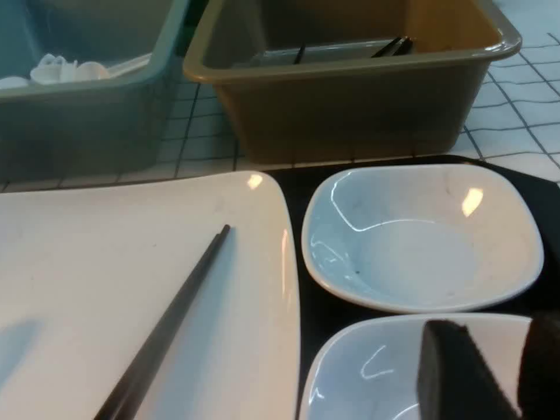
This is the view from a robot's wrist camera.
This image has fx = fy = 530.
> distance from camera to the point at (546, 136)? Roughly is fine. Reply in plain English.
Looks like 419 mm.
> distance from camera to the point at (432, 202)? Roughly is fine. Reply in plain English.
Looks like 348 mm.
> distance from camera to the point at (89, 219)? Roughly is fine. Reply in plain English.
Looks like 379 mm.
